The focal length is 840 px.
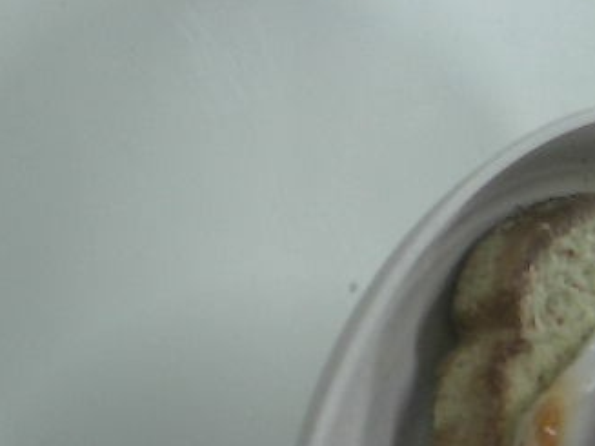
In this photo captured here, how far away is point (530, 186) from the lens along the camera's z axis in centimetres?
19.9

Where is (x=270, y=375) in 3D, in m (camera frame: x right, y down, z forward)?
(-0.009, 0.046, 0.260)

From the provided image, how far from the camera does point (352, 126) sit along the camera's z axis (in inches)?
10.97

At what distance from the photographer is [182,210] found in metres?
0.253

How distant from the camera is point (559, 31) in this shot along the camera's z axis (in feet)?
1.041

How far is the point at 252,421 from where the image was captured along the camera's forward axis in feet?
0.843

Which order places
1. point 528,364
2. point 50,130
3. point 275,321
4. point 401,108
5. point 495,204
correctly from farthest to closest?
point 401,108
point 275,321
point 50,130
point 495,204
point 528,364

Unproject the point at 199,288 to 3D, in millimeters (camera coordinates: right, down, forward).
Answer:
(-29, 20, 253)

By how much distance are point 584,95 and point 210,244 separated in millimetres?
157

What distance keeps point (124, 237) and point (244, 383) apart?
57 millimetres

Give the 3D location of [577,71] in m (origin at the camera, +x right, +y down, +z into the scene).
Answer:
(0.103, -0.056, 0.320)

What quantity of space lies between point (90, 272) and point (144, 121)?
0.048m

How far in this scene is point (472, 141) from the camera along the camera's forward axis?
298 mm

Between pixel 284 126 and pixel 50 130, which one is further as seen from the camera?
pixel 284 126

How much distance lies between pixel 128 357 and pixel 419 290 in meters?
0.097

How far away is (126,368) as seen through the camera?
24.2 cm

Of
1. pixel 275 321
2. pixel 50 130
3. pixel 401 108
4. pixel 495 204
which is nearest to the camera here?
pixel 495 204

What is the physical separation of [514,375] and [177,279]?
112mm

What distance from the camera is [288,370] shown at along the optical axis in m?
0.263

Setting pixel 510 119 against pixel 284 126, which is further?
pixel 510 119

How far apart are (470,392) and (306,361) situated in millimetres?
98

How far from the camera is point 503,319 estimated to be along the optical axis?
0.175 metres

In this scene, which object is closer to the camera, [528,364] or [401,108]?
[528,364]
